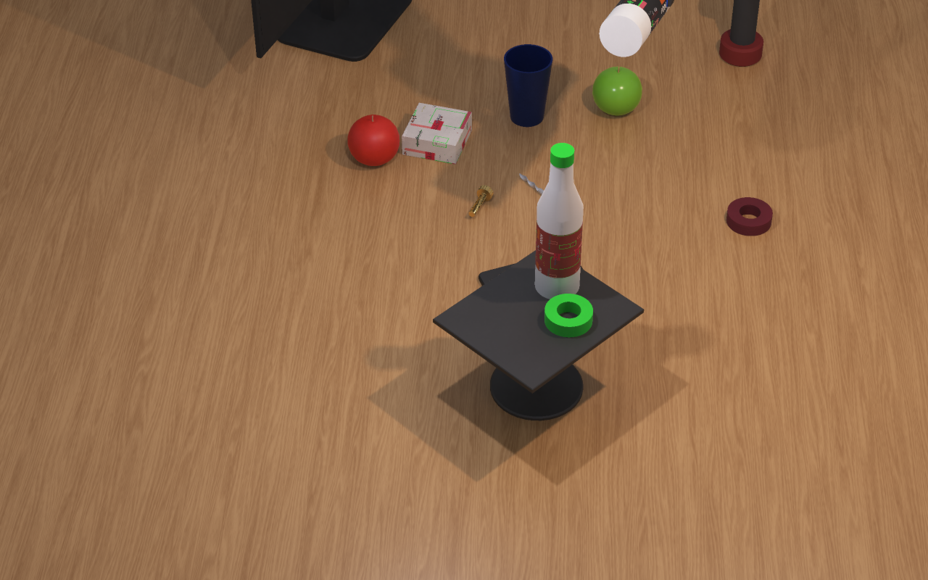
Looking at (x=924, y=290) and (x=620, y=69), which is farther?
(x=620, y=69)

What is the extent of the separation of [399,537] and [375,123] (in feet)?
2.503

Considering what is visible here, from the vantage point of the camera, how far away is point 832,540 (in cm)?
238.4

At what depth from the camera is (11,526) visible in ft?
7.897

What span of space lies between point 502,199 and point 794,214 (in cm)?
44.3

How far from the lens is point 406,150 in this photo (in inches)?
116.10

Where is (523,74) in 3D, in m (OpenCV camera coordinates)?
(0.093, -0.335, 2.924)

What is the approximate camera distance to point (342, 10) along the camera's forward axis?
322.5 centimetres

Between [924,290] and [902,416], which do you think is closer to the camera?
[902,416]

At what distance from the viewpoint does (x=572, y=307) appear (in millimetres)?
2483

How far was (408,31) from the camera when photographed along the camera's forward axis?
10.506ft

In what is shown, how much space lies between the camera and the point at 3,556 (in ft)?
7.781

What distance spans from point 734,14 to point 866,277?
566 millimetres

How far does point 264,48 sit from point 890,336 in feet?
3.483

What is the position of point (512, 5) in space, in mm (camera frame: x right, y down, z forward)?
(85, -492, 3258)

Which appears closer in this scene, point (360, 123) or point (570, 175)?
point (570, 175)

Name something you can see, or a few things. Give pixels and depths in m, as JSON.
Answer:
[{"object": "cup", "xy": [527, 83], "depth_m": 2.937}, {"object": "bottle", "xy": [559, 228], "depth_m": 2.421}]

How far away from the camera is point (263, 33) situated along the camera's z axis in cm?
294.1
